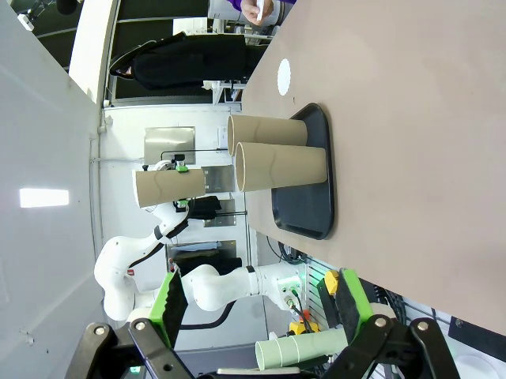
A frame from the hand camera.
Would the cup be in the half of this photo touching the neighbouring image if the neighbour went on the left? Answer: Yes.
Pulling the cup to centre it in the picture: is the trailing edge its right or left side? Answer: Left.
